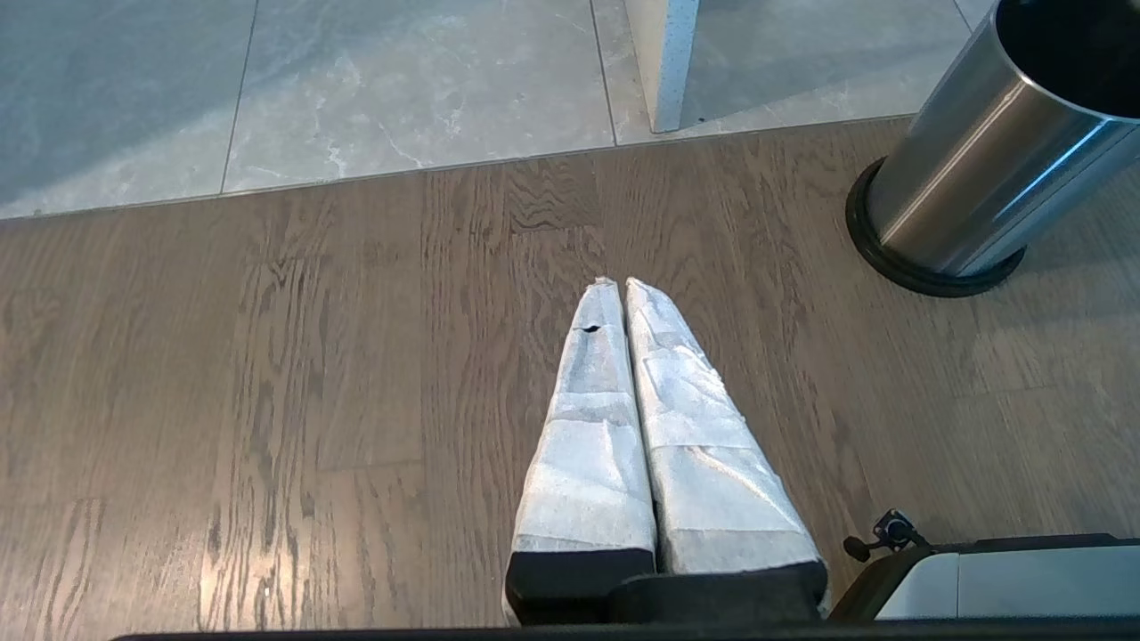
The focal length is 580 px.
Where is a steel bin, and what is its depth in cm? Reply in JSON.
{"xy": [980, 169], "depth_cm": 58.7}
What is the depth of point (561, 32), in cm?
99.6
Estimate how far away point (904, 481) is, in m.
0.661
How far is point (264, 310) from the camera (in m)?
0.794
